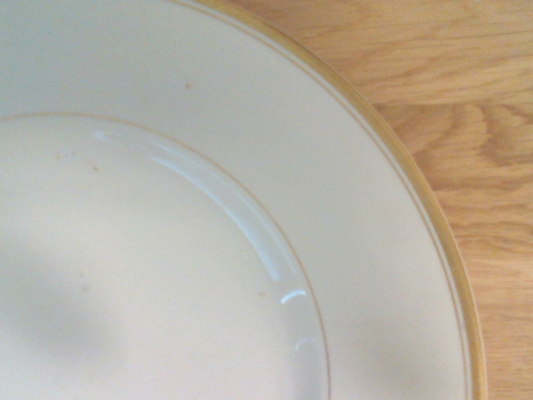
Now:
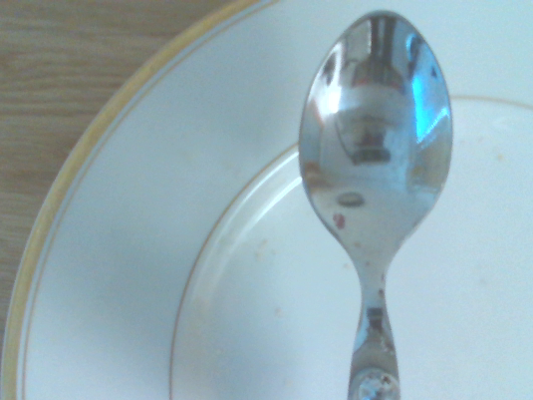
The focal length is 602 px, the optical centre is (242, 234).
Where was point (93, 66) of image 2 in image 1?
out of view
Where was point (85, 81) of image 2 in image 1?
out of view
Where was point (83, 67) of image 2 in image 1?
out of view
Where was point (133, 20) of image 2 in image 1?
out of view
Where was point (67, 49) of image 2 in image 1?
out of view
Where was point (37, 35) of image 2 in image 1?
out of view
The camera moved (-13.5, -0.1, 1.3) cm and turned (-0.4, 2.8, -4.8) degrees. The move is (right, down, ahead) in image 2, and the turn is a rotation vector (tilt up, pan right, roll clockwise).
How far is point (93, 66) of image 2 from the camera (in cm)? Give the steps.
In image 1: out of view, so can't triangulate
Estimated depth ≈ 17.5 cm
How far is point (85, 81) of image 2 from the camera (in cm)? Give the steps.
In image 1: out of view, so can't triangulate
Estimated depth ≈ 17.4 cm
